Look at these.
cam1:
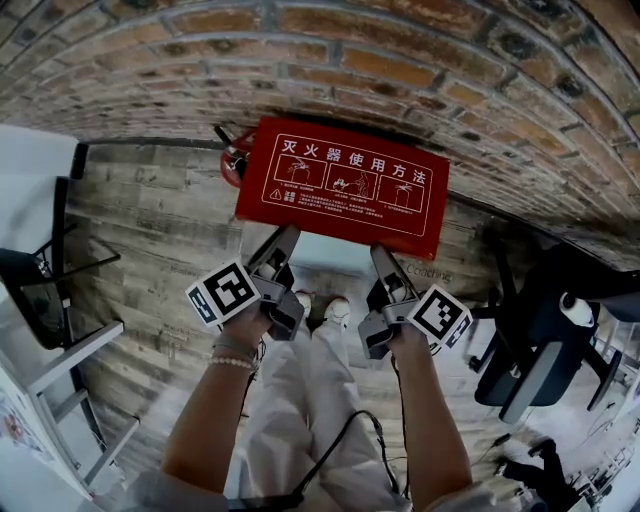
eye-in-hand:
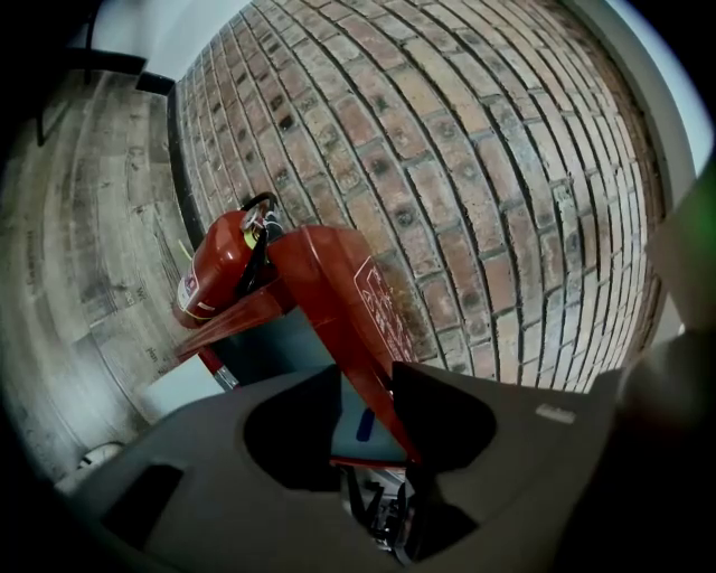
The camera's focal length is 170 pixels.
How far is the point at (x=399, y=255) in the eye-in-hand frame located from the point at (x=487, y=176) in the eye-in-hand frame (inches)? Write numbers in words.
eight inches
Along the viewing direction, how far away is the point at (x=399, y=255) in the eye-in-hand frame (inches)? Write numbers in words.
eleven inches
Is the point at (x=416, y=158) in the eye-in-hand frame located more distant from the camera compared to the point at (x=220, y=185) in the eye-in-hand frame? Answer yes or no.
no
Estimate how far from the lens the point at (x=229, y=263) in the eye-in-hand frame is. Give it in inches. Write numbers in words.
eight inches
